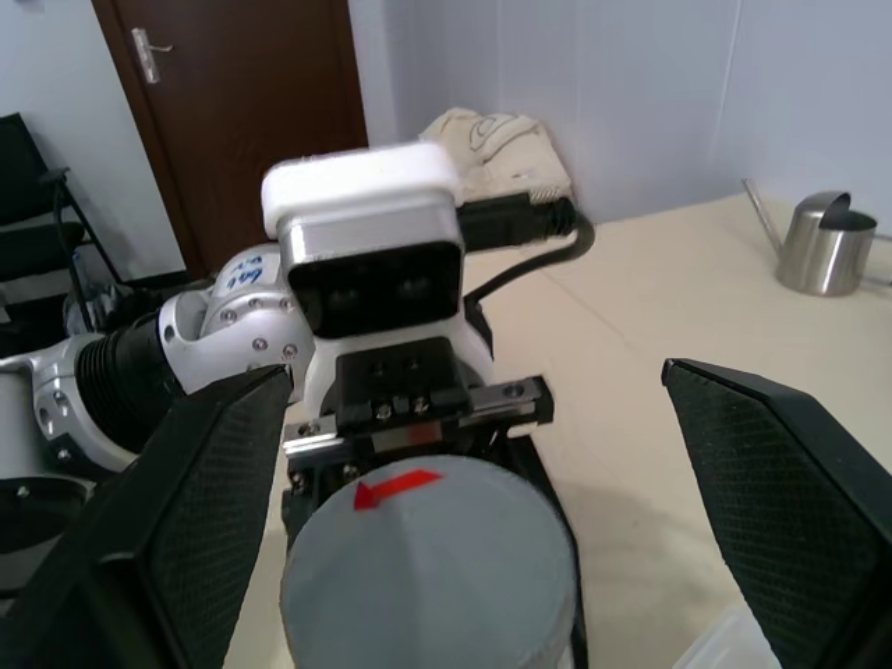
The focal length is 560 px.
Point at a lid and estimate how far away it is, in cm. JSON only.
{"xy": [435, 563], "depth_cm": 8.7}
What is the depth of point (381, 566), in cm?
8.9
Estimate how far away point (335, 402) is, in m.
0.156
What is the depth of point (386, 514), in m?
0.097
